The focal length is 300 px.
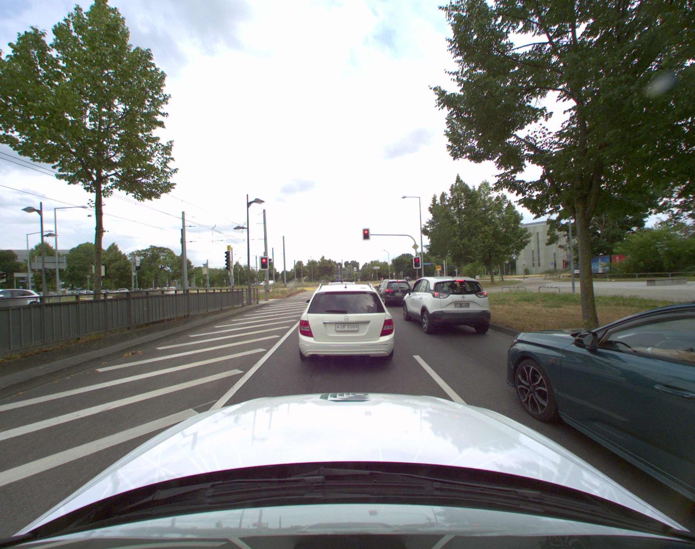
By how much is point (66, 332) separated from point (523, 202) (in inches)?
457

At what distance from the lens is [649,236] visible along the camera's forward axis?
124ft

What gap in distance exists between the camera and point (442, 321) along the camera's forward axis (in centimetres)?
786

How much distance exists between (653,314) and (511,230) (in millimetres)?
39631

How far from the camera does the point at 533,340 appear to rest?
11.1 ft

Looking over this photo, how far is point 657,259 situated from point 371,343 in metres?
50.7

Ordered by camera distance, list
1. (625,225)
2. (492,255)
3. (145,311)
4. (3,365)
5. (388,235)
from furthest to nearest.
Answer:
(625,225), (492,255), (388,235), (145,311), (3,365)

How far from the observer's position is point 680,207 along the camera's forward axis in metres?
52.5

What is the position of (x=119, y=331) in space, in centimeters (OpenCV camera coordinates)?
(-550, 136, 705)

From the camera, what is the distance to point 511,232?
125 ft

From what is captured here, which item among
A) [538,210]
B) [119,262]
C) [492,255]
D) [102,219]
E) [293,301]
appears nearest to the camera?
[102,219]

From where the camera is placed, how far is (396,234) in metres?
25.0

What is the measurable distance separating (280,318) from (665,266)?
5027 centimetres

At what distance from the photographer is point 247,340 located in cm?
759

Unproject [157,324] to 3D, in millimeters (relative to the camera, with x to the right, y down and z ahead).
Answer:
(-5406, 1415, 8368)

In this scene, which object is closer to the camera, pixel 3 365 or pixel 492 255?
pixel 3 365

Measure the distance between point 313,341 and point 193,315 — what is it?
7689 millimetres

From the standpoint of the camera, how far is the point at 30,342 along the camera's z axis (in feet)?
16.1

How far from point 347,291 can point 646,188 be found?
31.1ft

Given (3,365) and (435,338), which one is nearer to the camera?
(3,365)

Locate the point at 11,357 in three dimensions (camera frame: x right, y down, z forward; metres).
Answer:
(-5.39, 1.31, 4.65)

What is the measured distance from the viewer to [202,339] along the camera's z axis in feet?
25.7
